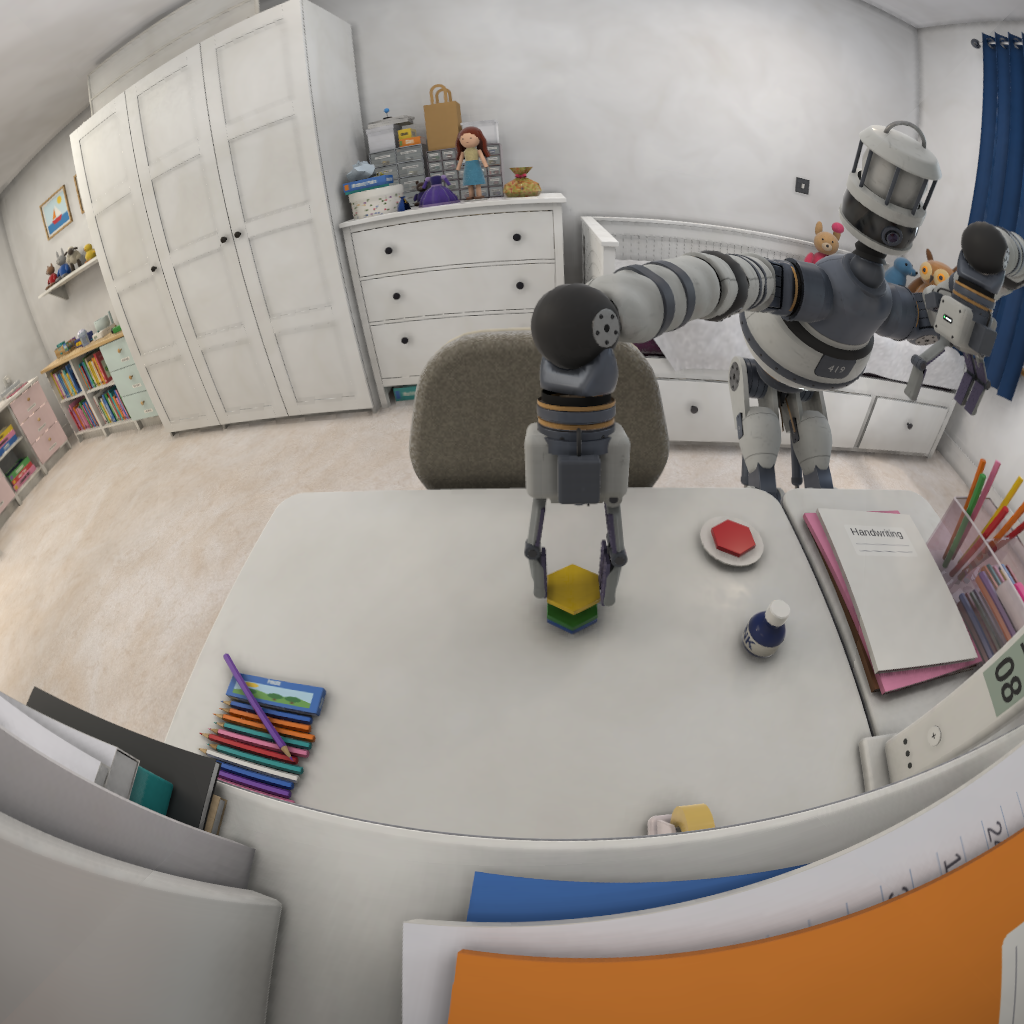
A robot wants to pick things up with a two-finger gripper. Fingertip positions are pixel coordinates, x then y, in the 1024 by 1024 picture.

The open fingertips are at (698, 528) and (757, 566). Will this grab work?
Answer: Yes

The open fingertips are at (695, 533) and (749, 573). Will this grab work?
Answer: Yes

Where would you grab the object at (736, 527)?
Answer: [[701, 525], [760, 562]]

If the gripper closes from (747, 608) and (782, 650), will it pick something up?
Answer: Yes

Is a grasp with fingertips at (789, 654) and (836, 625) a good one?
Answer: No

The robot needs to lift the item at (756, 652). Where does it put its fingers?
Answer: [[733, 617], [801, 643]]

